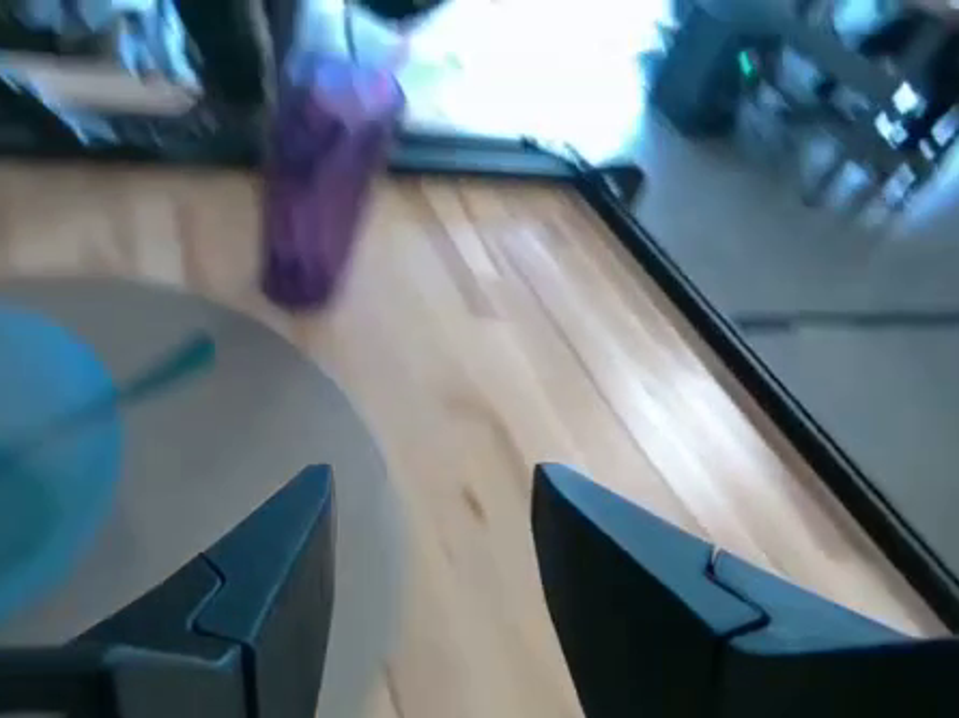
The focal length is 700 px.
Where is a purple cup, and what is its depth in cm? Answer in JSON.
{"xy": [323, 175], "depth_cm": 43.2}
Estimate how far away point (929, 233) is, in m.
3.087
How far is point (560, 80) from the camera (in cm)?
339.6
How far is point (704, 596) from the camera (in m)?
0.065
